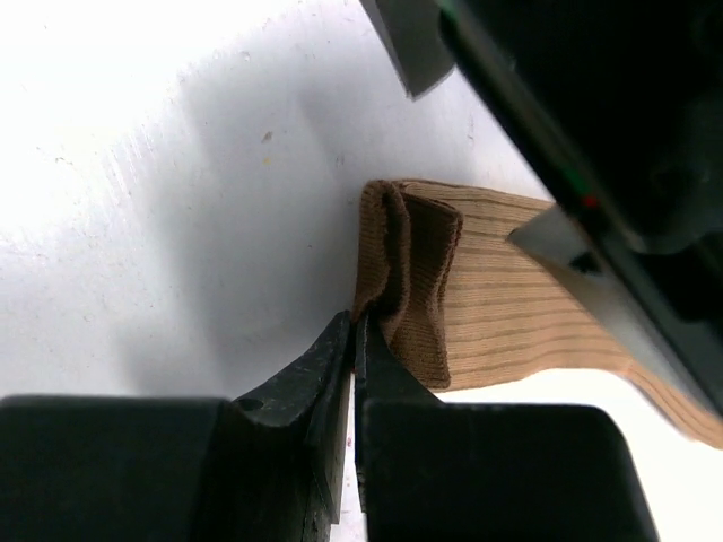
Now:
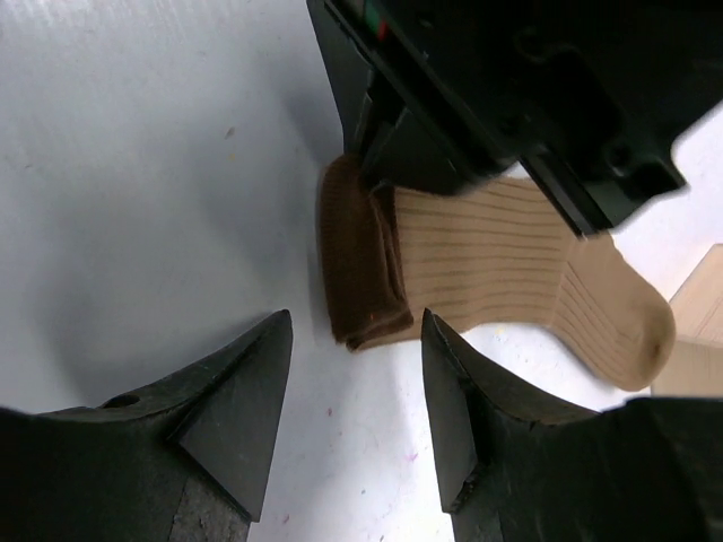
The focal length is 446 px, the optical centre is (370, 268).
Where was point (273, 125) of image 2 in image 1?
[315, 132]
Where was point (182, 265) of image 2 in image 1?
[203, 270]
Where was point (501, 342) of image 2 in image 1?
[551, 388]
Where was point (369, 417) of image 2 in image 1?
hidden
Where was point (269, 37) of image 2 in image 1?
[319, 40]
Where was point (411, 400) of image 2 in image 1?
hidden
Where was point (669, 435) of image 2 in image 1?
on the gripper
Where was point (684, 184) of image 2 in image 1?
moved
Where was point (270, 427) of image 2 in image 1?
on the gripper
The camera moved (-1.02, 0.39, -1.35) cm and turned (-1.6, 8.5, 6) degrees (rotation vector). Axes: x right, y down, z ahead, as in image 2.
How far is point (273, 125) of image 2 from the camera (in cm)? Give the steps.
Same point in image 1: (315, 132)
Lens distortion: small
With the camera's turn undone = (315, 132) rotated by (1.6, -8.5, -6) degrees = (230, 124)
Disparity in x = 230 - 273 = -43 px
Pixels from centre = 230 - 370 = -140 px
Depth = (focal length × move right - pixels from centre × move ahead) / disparity = (446 × (-1.02) - (-140) × (-1.35)) / (-43) = (-454.92 - 189) / (-43) = -643.92 / (-43) = 15.0 cm
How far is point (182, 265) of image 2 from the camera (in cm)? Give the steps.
Same point in image 1: (203, 270)
Lens distortion: small
With the camera's turn undone = (203, 270) rotated by (1.6, -8.5, -6) degrees = (123, 280)
Disparity in x = 123 - 182 = -59 px
Pixels from centre = 123 - 370 = -247 px
Depth = (focal length × move right - pixels from centre × move ahead) / disparity = (446 × (-1.02) - (-247) × (-1.35)) / (-59) = (-454.92 - 333.45) / (-59) = -788.37 / (-59) = 13.4 cm
